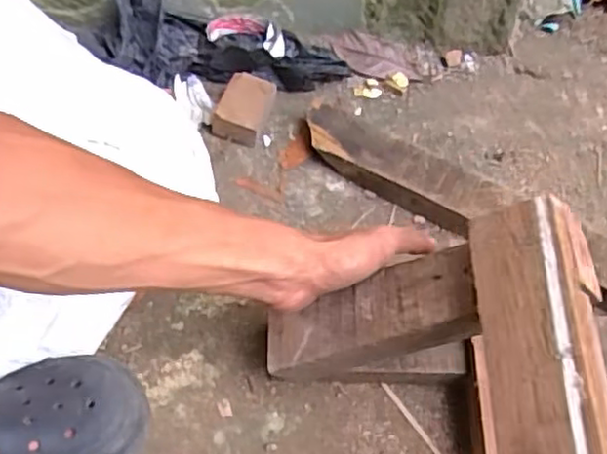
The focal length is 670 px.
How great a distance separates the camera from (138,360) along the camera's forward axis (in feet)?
2.023

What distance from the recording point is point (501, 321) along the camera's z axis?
40.6 cm

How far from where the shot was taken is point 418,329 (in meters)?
0.468

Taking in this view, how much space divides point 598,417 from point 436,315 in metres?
0.132

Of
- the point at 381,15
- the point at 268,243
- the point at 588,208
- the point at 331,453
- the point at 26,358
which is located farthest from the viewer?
the point at 381,15

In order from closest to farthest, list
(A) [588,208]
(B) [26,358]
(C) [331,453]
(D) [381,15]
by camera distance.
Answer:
1. (B) [26,358]
2. (C) [331,453]
3. (A) [588,208]
4. (D) [381,15]

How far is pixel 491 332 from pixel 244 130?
1.338 feet

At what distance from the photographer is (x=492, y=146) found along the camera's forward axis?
0.782m

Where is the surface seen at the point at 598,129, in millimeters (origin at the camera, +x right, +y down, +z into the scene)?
(347, -115, 802)

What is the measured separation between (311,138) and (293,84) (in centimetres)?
9.7

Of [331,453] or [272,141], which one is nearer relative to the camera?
[331,453]

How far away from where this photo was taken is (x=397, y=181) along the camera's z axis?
702 millimetres

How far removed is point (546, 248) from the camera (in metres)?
0.406

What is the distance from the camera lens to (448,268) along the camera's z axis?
466mm

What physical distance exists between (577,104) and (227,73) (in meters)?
0.420

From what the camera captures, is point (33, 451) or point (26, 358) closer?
point (33, 451)

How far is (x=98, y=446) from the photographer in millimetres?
495

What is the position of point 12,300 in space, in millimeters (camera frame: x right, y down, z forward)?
(-231, 58, 525)

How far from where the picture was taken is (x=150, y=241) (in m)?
0.377

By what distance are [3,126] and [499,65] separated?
2.196 ft

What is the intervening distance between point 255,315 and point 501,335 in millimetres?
295

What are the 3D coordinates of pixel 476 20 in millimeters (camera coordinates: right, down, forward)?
(207, -248, 814)
